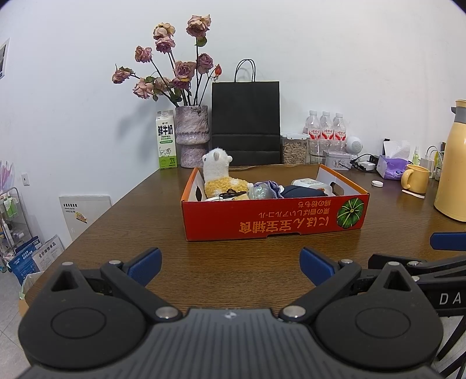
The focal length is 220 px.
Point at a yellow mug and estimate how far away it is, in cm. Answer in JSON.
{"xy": [415, 178], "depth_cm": 52.0}
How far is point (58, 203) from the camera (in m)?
1.06
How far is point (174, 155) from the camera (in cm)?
84.0
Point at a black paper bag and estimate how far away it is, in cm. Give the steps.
Location: (245, 122)
Endpoints: (211, 112), (279, 112)
Apparent size = 279 - 211 = 68 px
Real size: about 24.8 cm
Depth = focal length * real size / apparent size = 220 * 24.8 / 68 = 80.2 cm
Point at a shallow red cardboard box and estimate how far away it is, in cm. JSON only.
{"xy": [274, 217], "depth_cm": 33.8}
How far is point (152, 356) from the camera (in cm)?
3.9
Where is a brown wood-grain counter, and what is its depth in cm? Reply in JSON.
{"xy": [122, 233], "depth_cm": 37.6}
